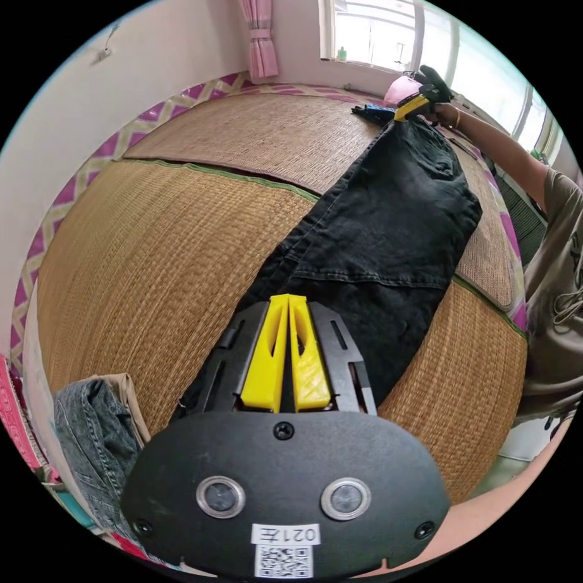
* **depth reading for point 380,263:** 303 mm.
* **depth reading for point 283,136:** 542 mm.
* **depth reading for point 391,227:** 333 mm.
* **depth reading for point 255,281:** 304 mm.
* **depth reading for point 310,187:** 399 mm.
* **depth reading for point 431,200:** 349 mm.
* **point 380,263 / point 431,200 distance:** 288 mm.
